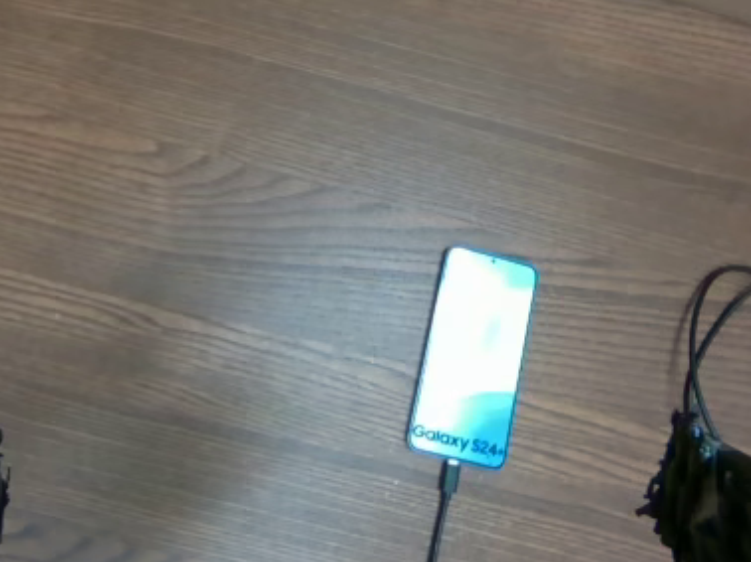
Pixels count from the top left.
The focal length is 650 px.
What direction, left or right, puts the gripper in line with the phone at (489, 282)?
Answer: right
If the gripper moves 600 millimetres in the direction it points, is it still short of the phone, or not?
Answer: No
